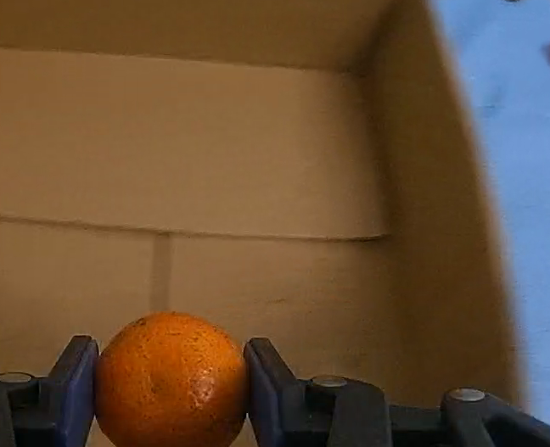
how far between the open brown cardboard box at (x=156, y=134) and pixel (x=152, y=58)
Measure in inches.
Approximately 2.5 in.
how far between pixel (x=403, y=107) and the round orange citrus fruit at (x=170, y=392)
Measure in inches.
Approximately 11.1 in.
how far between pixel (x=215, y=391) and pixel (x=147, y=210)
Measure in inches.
Approximately 9.4 in.
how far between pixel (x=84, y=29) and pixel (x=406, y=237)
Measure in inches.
Approximately 9.3 in.
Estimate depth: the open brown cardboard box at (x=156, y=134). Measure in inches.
The open brown cardboard box at (x=156, y=134) sits about 14.9 in away.
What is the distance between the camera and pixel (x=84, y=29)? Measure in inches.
14.9 in.
